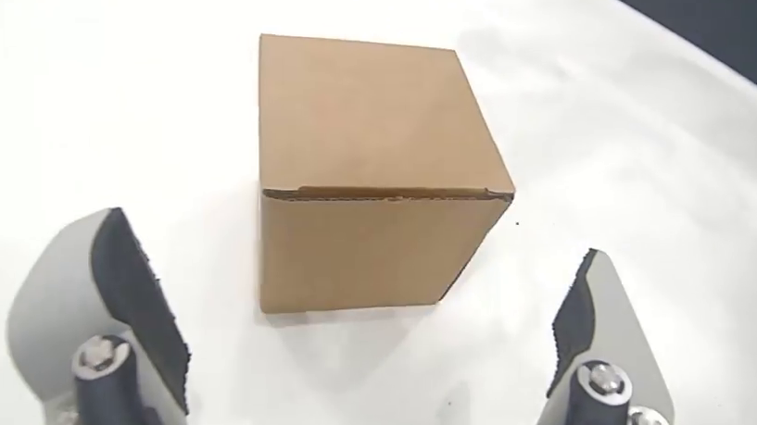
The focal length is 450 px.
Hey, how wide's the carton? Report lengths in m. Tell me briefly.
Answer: Somewhere near 0.082 m.
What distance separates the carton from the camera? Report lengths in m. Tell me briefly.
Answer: I'd say 0.140 m.
